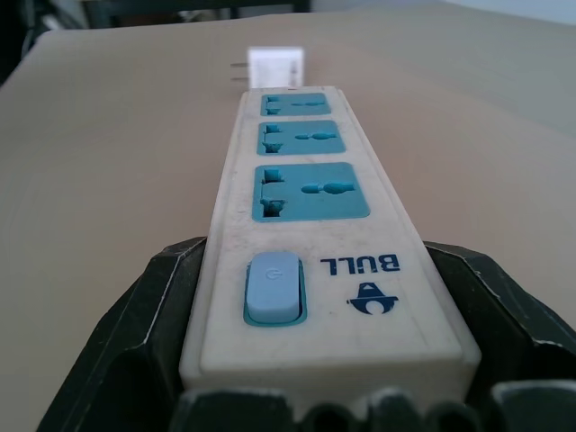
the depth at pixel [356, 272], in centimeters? The camera is 7.8 centimeters from pixel [356, 272].
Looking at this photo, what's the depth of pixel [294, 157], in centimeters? 12.6 centimeters, roughly.
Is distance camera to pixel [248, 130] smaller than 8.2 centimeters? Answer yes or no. No.
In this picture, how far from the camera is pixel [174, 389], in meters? 0.062 meters, roughly.
